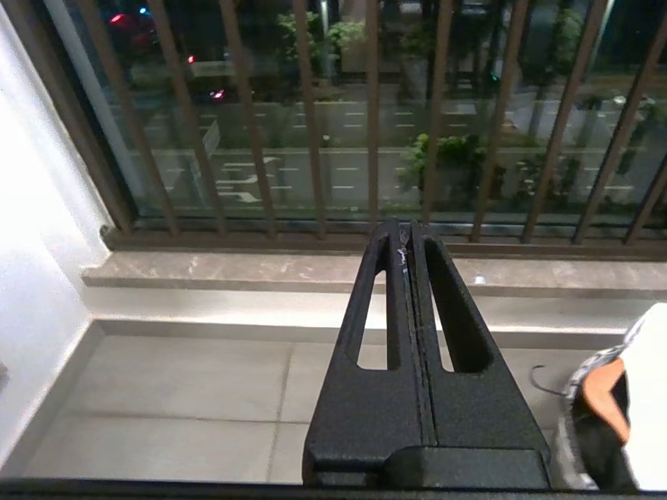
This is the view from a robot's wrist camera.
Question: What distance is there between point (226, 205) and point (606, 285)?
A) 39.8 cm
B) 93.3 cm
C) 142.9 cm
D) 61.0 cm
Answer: B

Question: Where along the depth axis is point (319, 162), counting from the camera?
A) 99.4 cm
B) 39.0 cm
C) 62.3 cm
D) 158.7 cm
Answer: A

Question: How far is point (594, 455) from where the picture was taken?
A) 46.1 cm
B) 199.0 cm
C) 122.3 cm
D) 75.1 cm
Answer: D

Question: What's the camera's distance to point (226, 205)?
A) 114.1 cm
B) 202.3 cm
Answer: A

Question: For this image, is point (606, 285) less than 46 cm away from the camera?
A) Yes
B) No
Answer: B

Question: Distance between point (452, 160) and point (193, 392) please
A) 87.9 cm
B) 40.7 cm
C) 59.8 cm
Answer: A

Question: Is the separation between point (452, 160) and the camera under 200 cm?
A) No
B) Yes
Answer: B

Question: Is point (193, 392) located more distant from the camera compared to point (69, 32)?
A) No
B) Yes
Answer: B

